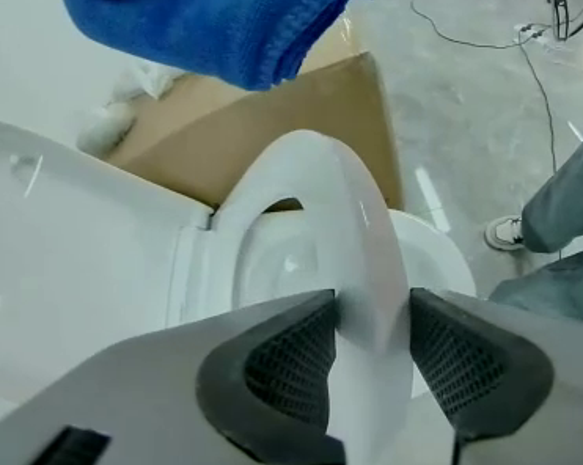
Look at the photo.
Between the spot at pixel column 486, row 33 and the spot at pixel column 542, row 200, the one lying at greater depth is the spot at pixel column 486, row 33.
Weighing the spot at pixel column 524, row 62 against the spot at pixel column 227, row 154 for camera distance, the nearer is the spot at pixel column 227, row 154.
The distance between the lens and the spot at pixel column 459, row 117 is 29 in.
